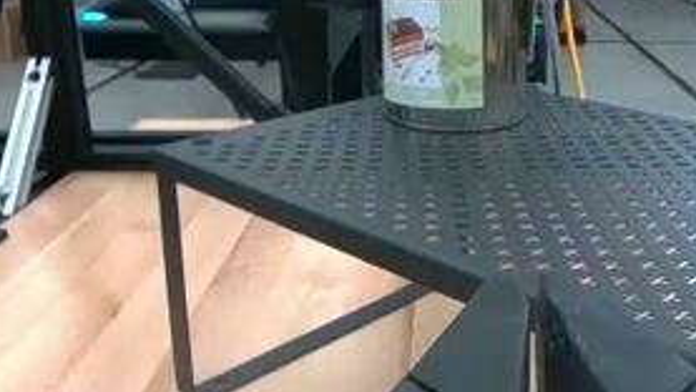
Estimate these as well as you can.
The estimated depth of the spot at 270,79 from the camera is 1.209 meters.
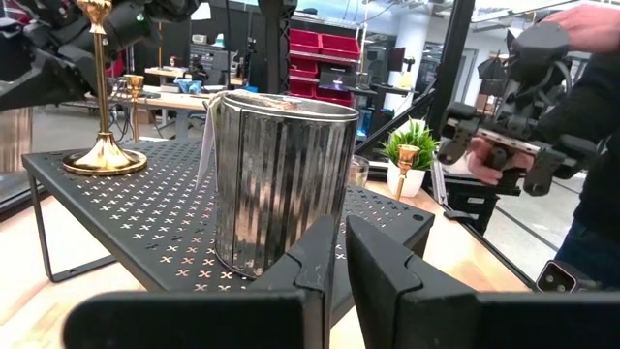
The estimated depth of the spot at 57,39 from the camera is 0.359 meters.
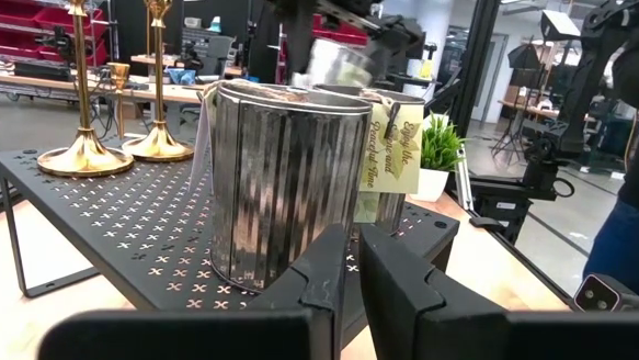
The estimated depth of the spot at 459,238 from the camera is 0.575 meters.
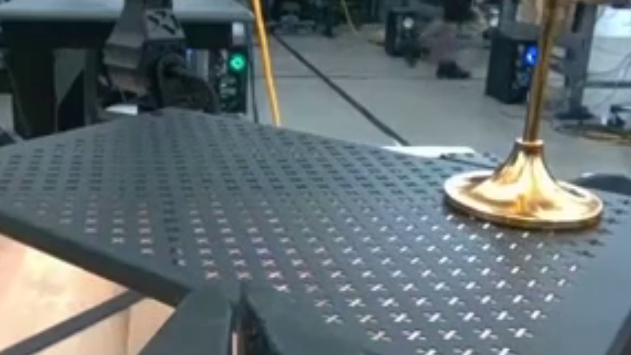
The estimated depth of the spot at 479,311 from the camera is 0.252 meters.
